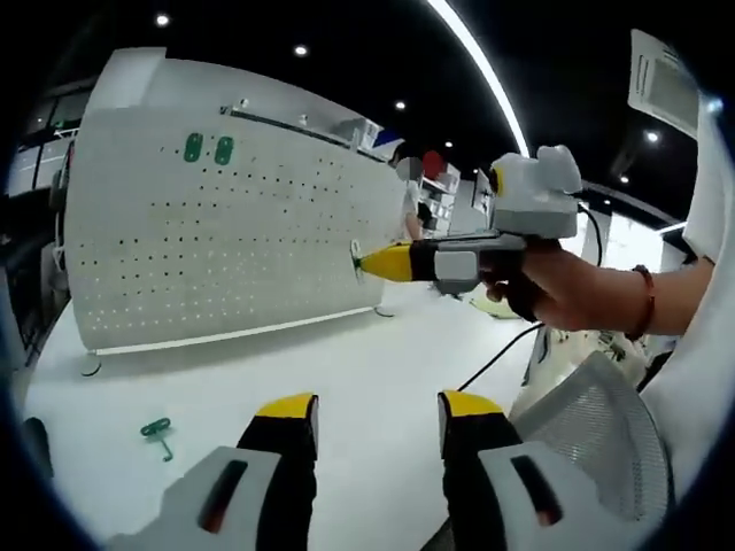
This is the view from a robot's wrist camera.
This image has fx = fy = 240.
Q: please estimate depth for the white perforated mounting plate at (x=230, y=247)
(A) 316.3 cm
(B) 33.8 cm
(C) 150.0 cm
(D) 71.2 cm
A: (B) 33.8 cm
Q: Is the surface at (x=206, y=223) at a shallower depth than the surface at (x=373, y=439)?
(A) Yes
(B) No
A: (B) No
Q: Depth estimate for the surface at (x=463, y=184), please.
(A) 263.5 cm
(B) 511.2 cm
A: (B) 511.2 cm
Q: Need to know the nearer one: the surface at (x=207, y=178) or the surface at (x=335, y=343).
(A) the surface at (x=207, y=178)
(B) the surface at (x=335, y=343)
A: (A) the surface at (x=207, y=178)
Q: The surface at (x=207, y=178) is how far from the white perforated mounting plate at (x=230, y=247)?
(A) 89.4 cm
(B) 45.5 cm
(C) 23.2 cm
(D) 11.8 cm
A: (D) 11.8 cm
